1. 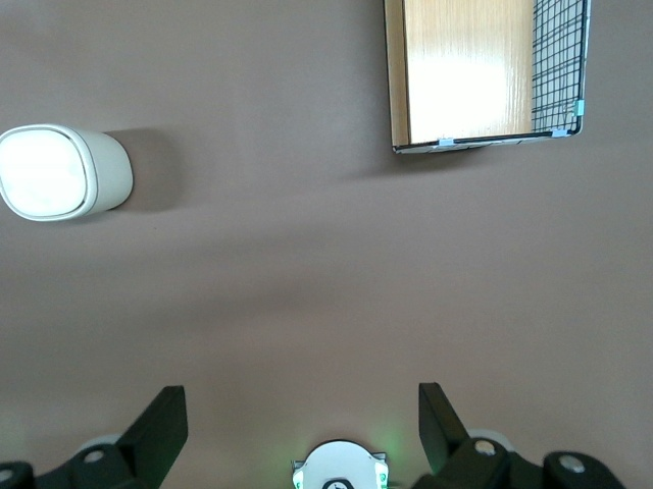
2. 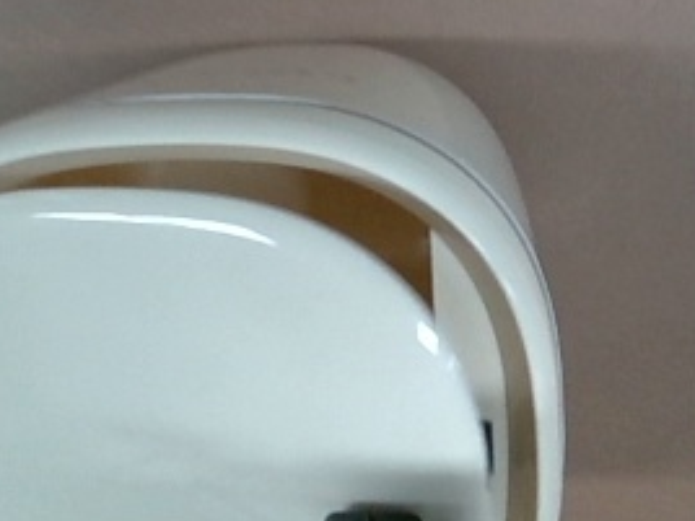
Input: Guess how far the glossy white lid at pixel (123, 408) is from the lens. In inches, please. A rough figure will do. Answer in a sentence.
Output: Measured from the camera, the glossy white lid at pixel (123, 408) is 7 inches away.
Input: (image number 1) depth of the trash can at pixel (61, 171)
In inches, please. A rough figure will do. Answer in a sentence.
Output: The image puts the trash can at pixel (61, 171) at a depth of 21 inches.
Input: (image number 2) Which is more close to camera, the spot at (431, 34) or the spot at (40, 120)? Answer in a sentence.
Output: Comparing how far the spot at (431, 34) and the spot at (40, 120) are from the camera, the nearer is the spot at (40, 120).
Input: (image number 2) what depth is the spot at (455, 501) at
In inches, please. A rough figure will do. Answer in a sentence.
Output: The distance between the lens and the spot at (455, 501) is 7 inches.
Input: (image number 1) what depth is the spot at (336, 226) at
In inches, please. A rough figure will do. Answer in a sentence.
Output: The spot at (336, 226) lies at roughly 27 inches from the camera.
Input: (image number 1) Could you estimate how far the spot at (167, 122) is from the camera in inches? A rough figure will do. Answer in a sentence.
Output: Along the camera's viewing axis, the spot at (167, 122) is 25 inches out.
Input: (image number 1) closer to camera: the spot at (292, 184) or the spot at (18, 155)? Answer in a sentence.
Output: In the depth comparison of the spot at (292, 184) and the spot at (18, 155), the closer one is the spot at (18, 155).
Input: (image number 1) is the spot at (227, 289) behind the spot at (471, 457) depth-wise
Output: yep
